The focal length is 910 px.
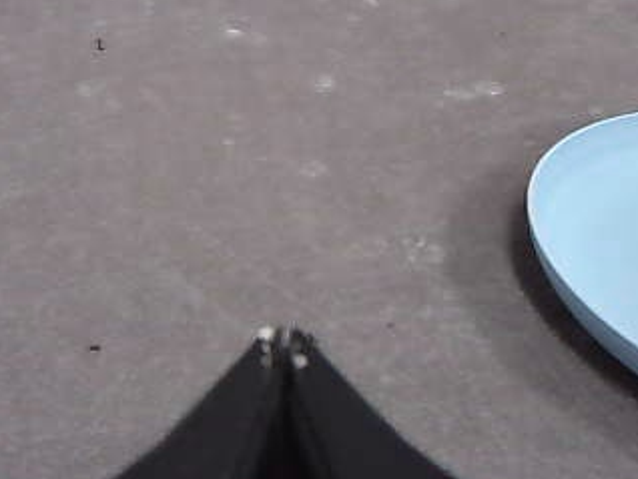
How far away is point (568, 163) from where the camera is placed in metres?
0.379

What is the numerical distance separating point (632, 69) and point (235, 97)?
224mm

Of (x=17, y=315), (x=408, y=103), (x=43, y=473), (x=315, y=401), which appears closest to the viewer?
(x=315, y=401)

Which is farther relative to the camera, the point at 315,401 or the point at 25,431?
the point at 25,431

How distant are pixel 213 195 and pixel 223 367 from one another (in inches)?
4.04

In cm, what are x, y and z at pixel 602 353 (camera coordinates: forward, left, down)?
(31.7, -9.6, 3.8)

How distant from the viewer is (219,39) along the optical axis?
0.514m

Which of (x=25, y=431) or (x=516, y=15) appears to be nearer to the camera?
(x=25, y=431)

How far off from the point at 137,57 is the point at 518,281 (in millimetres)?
251

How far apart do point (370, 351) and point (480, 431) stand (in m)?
0.046

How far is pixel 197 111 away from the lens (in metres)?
0.442

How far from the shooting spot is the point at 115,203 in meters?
0.374

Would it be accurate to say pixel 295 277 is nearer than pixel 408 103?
Yes

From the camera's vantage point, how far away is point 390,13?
55.9 centimetres

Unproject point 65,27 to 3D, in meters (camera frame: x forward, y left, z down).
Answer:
(0.516, 0.147, -0.123)

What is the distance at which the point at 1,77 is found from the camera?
1.514 feet

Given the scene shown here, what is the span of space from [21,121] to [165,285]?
14.5 centimetres

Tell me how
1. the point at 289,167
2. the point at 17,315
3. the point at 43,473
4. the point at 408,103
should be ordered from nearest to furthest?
the point at 43,473 → the point at 17,315 → the point at 289,167 → the point at 408,103

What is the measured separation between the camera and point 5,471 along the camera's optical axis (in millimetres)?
263

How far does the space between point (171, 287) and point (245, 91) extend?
16.3 centimetres

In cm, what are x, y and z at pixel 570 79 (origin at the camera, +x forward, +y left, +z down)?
(49.6, -13.6, -8.7)

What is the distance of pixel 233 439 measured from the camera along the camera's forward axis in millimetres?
97

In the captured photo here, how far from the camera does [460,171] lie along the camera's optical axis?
1.347 ft
